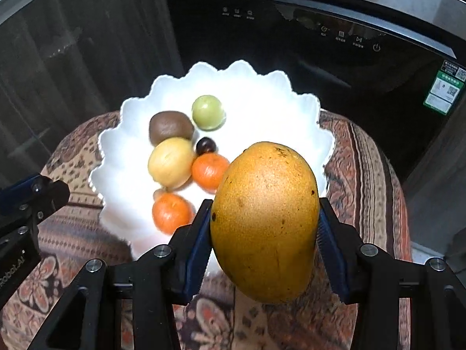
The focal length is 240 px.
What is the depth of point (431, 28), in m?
0.236
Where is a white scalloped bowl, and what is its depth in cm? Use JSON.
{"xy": [262, 106], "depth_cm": 33.6}
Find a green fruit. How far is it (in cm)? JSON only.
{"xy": [207, 113], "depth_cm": 32.2}
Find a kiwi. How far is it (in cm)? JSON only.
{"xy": [166, 123], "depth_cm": 29.2}
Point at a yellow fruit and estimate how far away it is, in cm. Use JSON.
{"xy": [264, 210], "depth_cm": 8.9}
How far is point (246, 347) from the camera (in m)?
0.173
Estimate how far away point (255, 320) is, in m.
0.194
